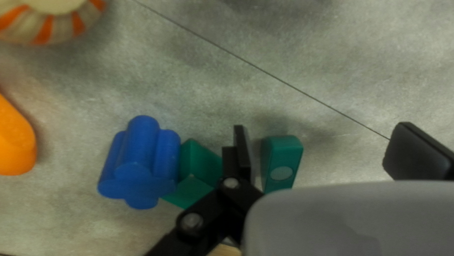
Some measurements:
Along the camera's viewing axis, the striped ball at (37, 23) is 8.6 centimeters out.
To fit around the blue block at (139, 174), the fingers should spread 4.6 centimeters.
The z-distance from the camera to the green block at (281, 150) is 16.0 centimeters.
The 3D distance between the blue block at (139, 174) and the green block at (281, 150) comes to 8.6 centimeters.
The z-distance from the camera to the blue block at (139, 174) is 14.3 centimeters.
